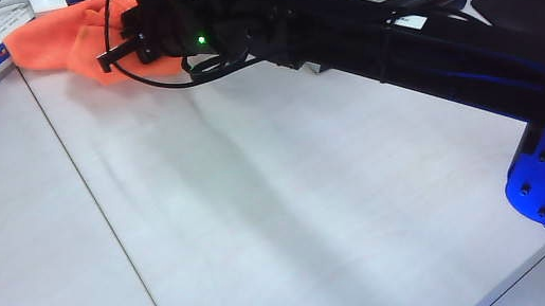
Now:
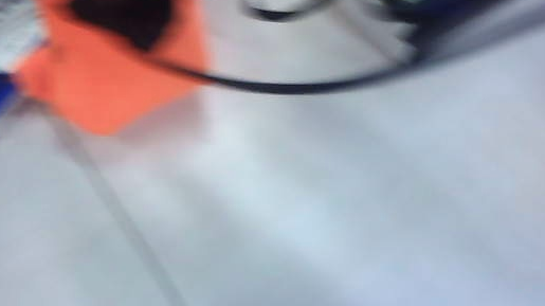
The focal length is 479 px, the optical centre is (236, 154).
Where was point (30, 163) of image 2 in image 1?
[1, 123]
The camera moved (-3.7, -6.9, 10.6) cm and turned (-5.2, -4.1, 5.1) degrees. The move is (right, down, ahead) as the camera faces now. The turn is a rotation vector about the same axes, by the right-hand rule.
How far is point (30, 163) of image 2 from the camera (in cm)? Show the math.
Match in image 1: (1, 123)
Lens distortion: small
Corrected for the turn = (1, 123) rotated by (5.2, 4.1, -5.1) degrees = (37, 100)
Shift in y = 100 − 163 = -63 px
Pixels from centre = 100 − 154 = -54 px
Depth = (focal length × move down − pixels from centre × move ahead) ÷ shift = (479 × (-6.9) − (-54) × 10.6) ÷ (-63) = (-3305.1 − (-572.4)) ÷ (-63) = -2732.7 ÷ (-63) = 43.4 cm
